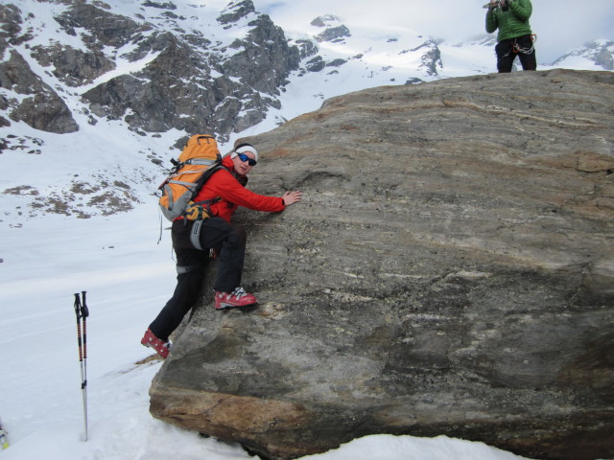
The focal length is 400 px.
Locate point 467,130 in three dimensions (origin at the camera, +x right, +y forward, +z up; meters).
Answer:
(3.05, 7.54, 1.89)

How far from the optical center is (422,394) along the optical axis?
5785 millimetres

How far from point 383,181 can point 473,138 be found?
1.90 m

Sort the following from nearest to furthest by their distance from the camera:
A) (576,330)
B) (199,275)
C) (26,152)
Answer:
1. (576,330)
2. (199,275)
3. (26,152)

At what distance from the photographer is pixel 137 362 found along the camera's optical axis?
34.6 feet

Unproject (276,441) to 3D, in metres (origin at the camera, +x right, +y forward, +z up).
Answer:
(-0.46, 6.03, -3.21)

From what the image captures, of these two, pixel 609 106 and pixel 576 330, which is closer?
pixel 576 330

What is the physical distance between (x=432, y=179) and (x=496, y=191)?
1063 mm

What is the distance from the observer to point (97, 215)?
189ft

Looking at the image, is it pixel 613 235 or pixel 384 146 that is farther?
pixel 384 146

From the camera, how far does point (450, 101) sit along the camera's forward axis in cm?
827

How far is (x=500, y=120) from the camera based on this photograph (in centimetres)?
765

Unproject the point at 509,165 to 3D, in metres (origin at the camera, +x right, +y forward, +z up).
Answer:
(3.54, 6.93, 1.13)

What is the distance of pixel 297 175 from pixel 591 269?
4984mm

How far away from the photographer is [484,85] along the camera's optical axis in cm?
853

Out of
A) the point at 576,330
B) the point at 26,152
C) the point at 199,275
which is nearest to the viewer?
the point at 576,330

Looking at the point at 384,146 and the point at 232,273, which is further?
the point at 384,146

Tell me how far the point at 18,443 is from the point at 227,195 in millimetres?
5158

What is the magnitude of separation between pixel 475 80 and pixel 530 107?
1.54 meters

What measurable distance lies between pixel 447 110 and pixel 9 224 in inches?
2041

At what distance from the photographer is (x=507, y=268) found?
19.6 ft

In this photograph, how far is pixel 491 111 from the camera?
7.84 m

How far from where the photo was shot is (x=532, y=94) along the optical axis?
8.08 metres
